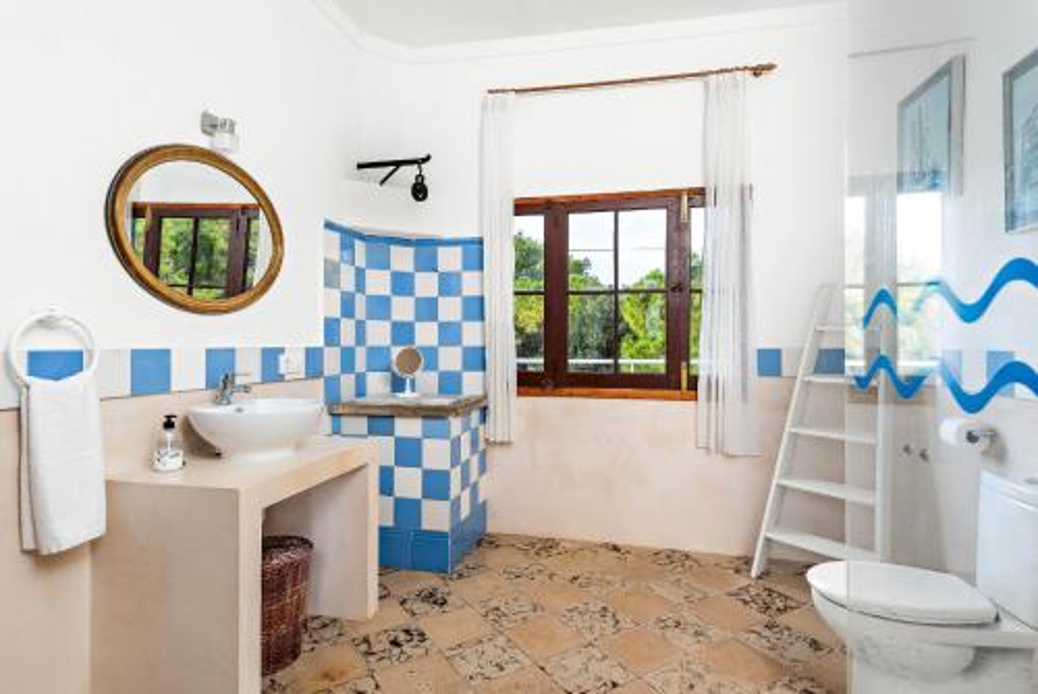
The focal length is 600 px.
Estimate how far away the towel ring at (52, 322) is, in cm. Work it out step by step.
Endpoints: (8, 361), (96, 343)
Actual size ≈ 24.2 cm
Size in the image = sqrt((96 - 8)^2 + (361 - 343)^2) = 90 px
Distance = focal length * actual size / size in the image = 600 * 24.2 / 90 = 161.3 cm
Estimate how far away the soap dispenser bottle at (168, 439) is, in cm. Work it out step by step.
Endpoints: (168, 413), (168, 471)
Actual size ≈ 18.0 cm
Size in the image = 471 - 413 = 58 px
Distance = focal length * actual size / size in the image = 600 * 18.0 / 58 = 186.2 cm
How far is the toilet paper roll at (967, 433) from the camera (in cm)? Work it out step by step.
Endpoints: (938, 429), (996, 437)
Actual size ≈ 12.4 cm
Size in the image = sqrt((996 - 938)^2 + (437 - 429)^2) = 59 px
Distance = focal length * actual size / size in the image = 600 * 12.4 / 59 = 126.1 cm
